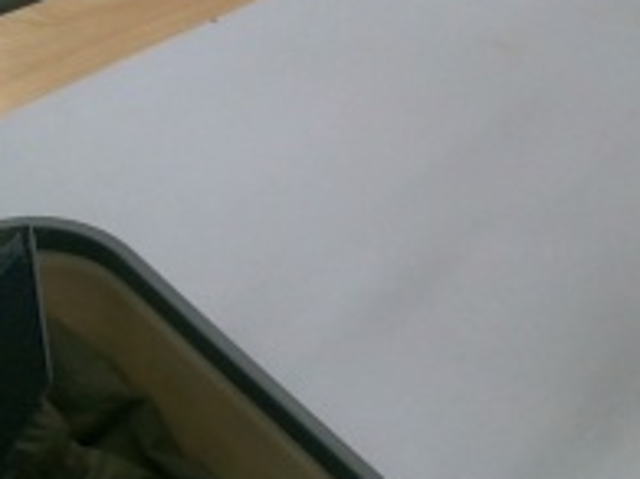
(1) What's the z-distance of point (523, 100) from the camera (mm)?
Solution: 462 mm
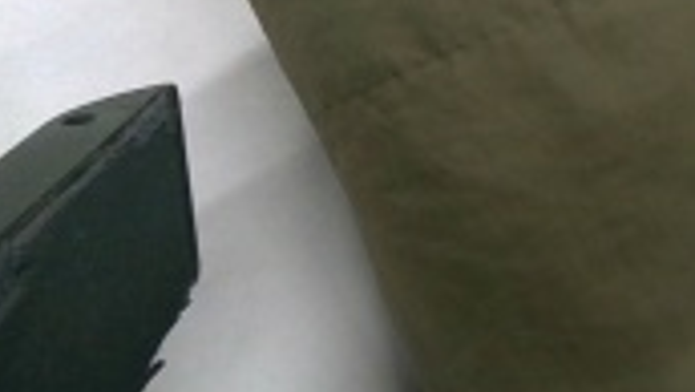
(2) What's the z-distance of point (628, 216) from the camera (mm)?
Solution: 101 mm
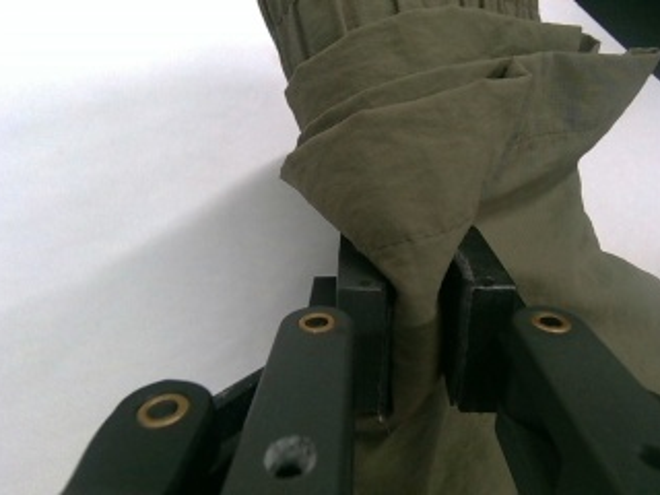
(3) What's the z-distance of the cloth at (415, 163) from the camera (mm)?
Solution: 83 mm
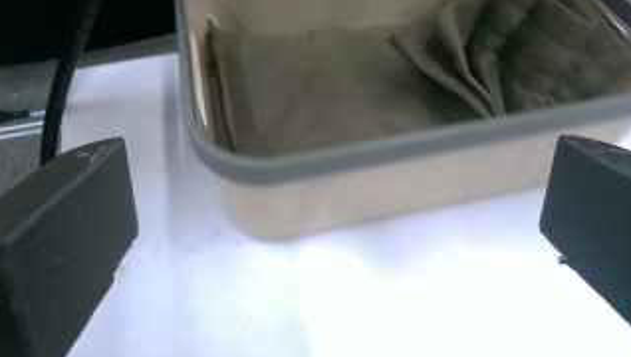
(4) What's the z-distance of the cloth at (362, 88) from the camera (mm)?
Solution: 313 mm
